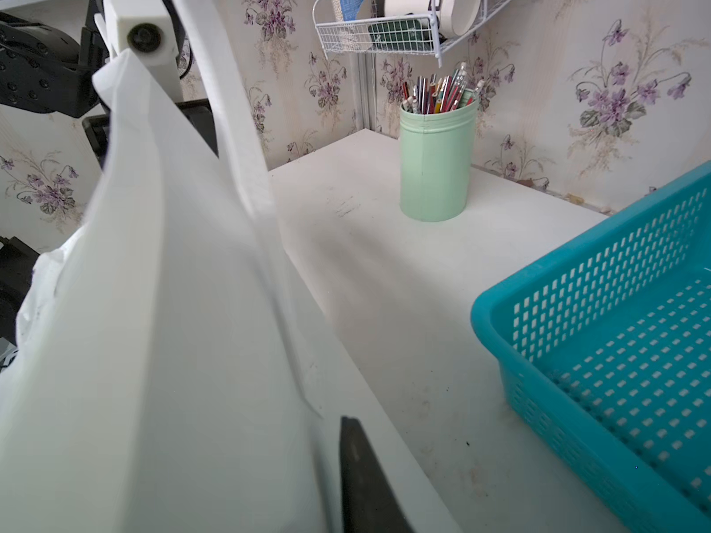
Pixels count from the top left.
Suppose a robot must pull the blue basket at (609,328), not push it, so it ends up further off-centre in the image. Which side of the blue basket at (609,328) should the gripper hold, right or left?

Right

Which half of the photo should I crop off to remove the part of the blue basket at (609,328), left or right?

Right

